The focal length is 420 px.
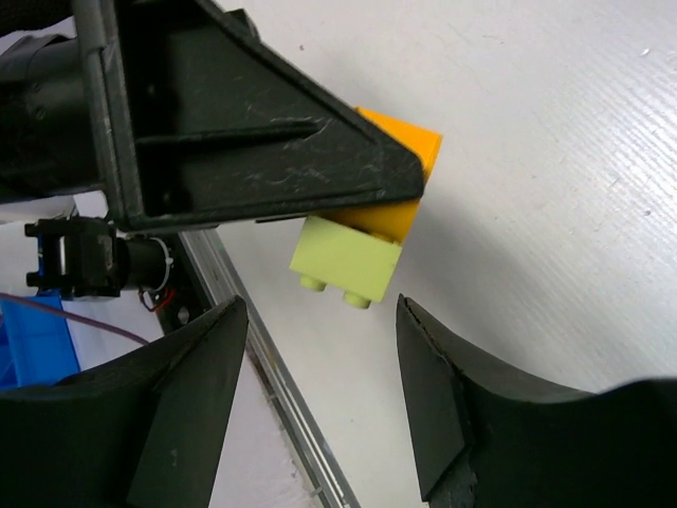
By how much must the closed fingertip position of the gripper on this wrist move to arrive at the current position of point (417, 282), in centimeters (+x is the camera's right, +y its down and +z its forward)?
(6.5, 0.0, 16.3)

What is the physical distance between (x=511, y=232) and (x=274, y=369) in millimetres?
254

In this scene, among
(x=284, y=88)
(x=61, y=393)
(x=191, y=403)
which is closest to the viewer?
(x=61, y=393)

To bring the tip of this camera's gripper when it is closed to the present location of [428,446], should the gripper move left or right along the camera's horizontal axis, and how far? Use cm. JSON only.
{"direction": "right", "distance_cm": 2.8}

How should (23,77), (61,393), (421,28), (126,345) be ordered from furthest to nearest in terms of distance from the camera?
(126,345)
(421,28)
(23,77)
(61,393)

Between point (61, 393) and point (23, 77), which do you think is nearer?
point (61, 393)

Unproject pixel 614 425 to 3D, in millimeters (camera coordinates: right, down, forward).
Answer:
(26, 16, 39)

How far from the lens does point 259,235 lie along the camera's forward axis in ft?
1.387

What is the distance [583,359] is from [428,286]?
0.354 feet

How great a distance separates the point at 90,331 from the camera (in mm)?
665

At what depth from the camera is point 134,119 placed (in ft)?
0.362

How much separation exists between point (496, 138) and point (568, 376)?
0.521 ft

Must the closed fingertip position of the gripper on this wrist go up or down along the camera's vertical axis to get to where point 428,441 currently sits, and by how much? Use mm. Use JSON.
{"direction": "down", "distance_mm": 27}

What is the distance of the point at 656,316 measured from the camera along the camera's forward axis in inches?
8.76

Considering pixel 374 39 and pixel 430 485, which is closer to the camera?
pixel 430 485

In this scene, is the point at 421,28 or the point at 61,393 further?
the point at 421,28

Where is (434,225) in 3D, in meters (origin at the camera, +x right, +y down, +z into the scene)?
(0.070, -0.025, 0.305)

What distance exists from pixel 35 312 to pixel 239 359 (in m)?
0.740

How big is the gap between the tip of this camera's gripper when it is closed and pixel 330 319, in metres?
0.216

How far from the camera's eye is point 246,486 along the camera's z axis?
41.6cm

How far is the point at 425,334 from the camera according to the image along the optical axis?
0.351 ft

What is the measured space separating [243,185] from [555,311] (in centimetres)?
21.5

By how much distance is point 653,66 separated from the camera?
0.743 feet

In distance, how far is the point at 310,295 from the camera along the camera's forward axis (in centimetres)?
37.8

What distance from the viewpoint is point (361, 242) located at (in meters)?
0.130

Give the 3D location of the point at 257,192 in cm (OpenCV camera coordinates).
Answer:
(-2.4, -2.0, 12.2)

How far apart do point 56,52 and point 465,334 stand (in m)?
0.268
